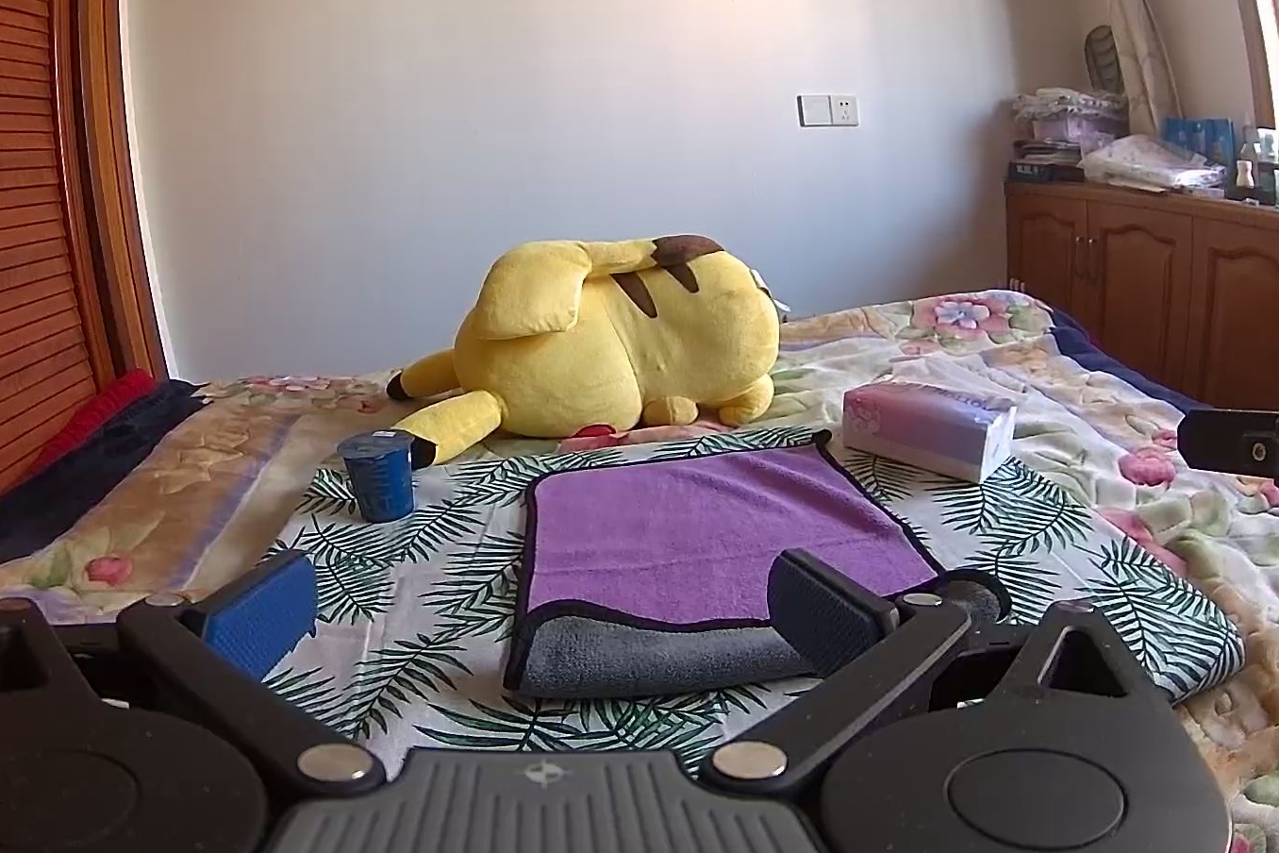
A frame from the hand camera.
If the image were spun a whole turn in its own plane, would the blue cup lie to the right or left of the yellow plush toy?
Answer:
left
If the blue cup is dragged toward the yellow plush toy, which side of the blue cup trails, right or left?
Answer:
left
